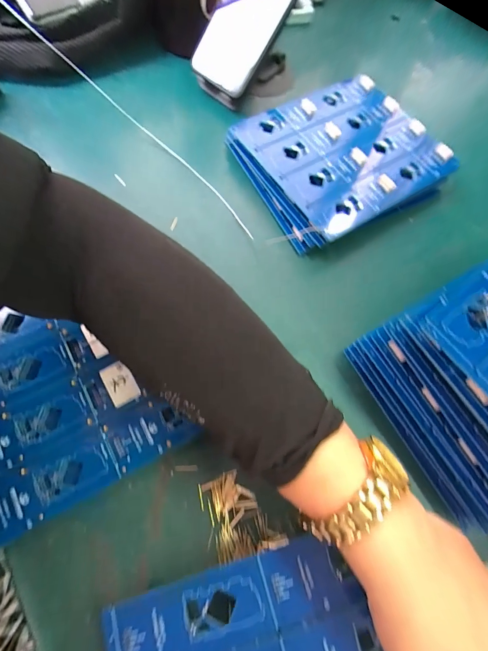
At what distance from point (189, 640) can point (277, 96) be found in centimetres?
52.0

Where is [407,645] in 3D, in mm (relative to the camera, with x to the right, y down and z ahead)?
(71, 139, 144)

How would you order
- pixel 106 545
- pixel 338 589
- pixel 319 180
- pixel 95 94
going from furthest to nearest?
pixel 95 94, pixel 319 180, pixel 106 545, pixel 338 589

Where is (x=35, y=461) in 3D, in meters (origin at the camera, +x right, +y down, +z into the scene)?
(-0.141, 0.092, 0.224)

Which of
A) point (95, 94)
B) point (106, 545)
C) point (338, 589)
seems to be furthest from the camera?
point (95, 94)

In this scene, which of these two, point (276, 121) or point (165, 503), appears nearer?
point (165, 503)

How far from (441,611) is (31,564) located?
0.234 m

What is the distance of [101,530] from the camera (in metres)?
0.226

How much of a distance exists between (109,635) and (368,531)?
0.540 feet

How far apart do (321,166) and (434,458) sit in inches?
10.79

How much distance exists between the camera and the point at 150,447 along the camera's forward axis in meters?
0.234

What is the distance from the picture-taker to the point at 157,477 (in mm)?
240

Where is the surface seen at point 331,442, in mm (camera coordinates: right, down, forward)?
(40, 53, 151)

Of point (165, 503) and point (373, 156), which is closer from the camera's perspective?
point (165, 503)

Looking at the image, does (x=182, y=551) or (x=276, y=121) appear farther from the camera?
(x=276, y=121)

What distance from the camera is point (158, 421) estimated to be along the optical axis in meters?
0.240

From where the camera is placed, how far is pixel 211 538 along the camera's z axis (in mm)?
230

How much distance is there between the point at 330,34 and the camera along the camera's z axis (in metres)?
0.484

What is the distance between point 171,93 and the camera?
40.6 cm

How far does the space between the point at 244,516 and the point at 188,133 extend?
0.469m

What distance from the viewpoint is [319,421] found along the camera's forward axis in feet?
0.500

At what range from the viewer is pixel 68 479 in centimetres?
22.6

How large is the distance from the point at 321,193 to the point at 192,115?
232mm
